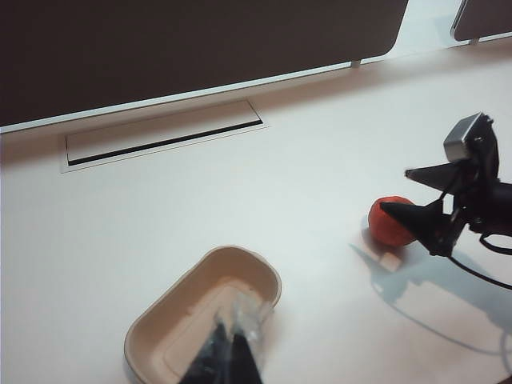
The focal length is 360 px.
### how far left-right is the lunchbox located at [180, 308] relative to the hand
Reply in plain English.
In the left-right direction, the lunchbox located at [180, 308] is displaced from the claw by 9.6 centimeters to the left.

### How far is it, along the gripper's heading, from the fingertips to the lunchbox located at [180, 308]? Reply in plain English.
The forward distance from the fingertips along the tool axis to the lunchbox located at [180, 308] is 26.3 centimeters.

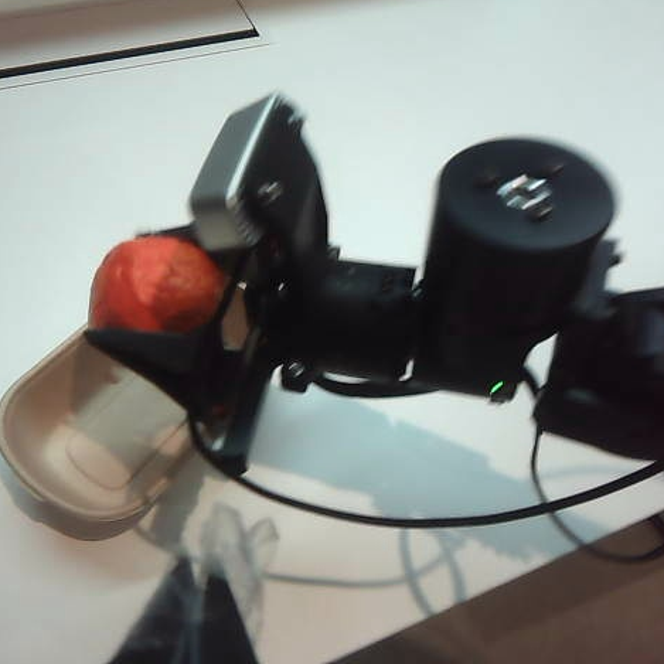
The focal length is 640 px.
### how far left-right is the lunchbox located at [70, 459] relative to the hand
Reply in plain English.
In the left-right direction, the lunchbox is displaced from the claw by 11.5 centimeters to the left.

### How far is it, along the gripper's heading, from the fingertips to the lunchbox? Reply in plain English.
The forward distance from the fingertips along the tool axis to the lunchbox is 25.8 centimeters.

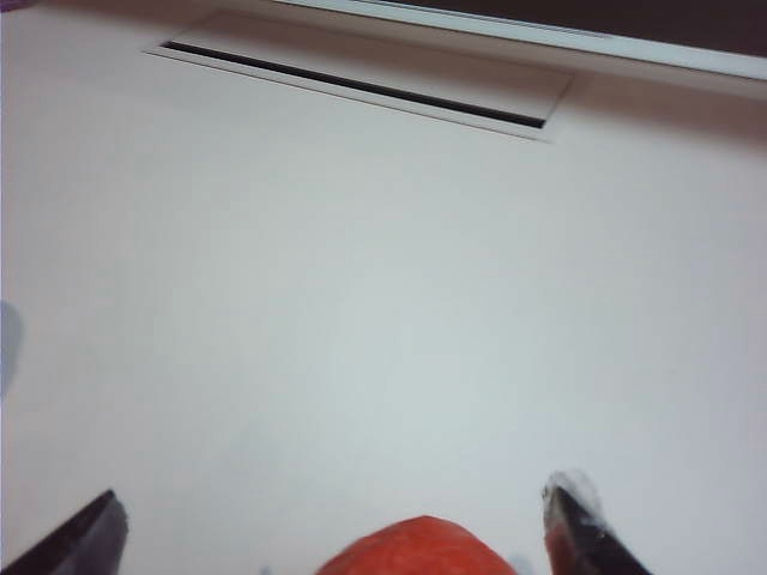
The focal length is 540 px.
### How far is it, along the gripper's heading, from the fingertips to the slot cover located at [360, 85]? Reply in plain English.
The forward distance from the fingertips along the tool axis to the slot cover located at [360, 85] is 43.8 centimeters.

